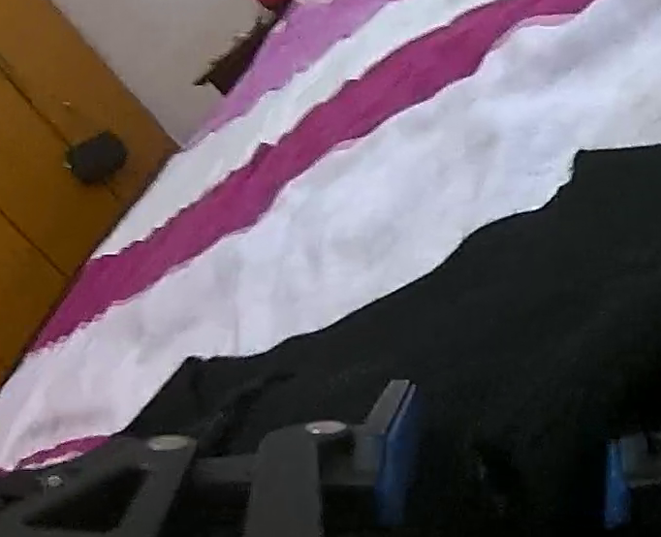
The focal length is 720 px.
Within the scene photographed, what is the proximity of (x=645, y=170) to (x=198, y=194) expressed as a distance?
714 millimetres

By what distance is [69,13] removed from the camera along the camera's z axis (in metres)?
2.63

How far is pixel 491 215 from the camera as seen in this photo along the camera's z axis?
290mm

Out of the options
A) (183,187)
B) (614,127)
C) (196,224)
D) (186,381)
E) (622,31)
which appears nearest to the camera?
(614,127)

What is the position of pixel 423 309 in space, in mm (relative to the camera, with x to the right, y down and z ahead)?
(33, 15, 261)

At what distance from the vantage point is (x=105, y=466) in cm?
8.9

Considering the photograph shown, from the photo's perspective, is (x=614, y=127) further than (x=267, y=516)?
Yes

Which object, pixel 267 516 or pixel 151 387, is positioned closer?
pixel 267 516

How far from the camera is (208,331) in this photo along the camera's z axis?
453 millimetres

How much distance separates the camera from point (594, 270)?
8.02 inches

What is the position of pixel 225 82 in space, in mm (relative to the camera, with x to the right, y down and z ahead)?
(-328, -545, 2110)

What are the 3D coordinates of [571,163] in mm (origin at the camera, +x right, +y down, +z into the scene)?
(93, -41, 267)

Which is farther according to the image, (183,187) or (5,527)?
(183,187)

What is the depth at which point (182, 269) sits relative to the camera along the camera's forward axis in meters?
0.57

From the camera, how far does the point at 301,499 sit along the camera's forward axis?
0.08 metres

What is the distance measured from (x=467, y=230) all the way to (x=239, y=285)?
18.7cm

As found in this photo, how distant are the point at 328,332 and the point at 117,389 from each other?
0.27 metres

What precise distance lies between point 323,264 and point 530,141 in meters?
0.13

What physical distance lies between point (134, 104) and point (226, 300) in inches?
98.82

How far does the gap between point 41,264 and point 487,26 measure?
2.12 metres

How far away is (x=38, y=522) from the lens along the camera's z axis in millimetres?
78

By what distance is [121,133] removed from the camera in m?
2.69

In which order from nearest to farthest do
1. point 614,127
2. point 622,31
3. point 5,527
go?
1. point 5,527
2. point 614,127
3. point 622,31
